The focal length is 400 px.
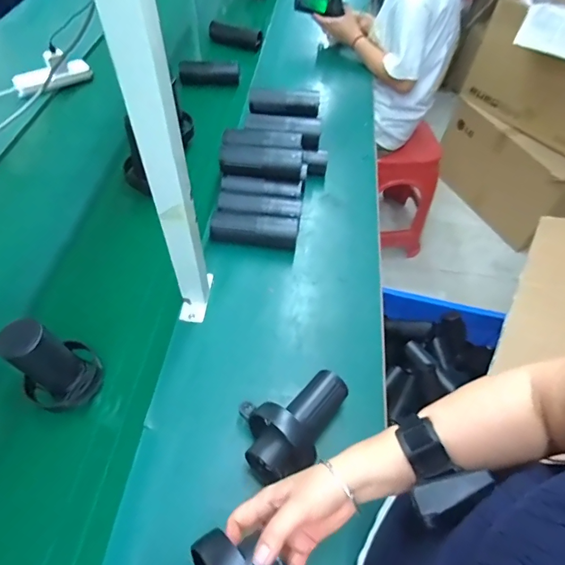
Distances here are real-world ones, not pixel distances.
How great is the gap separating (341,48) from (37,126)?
96.4cm

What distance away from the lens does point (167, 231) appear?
539 millimetres

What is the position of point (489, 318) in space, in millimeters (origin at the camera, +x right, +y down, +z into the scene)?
(602, 104, 1166)

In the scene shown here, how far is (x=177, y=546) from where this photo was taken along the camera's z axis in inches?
20.89

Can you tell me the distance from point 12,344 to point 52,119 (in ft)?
2.432

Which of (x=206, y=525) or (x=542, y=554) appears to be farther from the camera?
(x=206, y=525)

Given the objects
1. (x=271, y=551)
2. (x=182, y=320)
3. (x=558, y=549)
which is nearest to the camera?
(x=558, y=549)

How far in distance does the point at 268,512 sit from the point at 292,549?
0.140 feet

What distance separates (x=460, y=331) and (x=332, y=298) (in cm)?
59.7

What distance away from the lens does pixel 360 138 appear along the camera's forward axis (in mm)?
992

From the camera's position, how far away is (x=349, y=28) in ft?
3.845

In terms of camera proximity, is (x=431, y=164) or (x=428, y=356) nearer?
(x=428, y=356)

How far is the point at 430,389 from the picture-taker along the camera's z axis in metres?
0.977

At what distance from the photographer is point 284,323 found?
69.5cm

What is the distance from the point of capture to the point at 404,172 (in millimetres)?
1428

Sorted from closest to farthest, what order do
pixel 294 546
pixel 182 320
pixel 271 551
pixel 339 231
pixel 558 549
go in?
pixel 558 549, pixel 271 551, pixel 294 546, pixel 182 320, pixel 339 231

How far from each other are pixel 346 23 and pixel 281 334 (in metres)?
0.995

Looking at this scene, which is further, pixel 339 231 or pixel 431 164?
pixel 431 164

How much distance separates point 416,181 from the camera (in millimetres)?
1465

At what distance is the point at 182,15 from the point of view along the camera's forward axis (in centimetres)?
206.1

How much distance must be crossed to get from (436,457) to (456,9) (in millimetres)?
1218

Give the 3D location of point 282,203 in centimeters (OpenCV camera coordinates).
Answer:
(0.1, -15.5, 78.7)

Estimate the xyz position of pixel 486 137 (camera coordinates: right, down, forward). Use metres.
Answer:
(0.896, -0.637, 1.763)
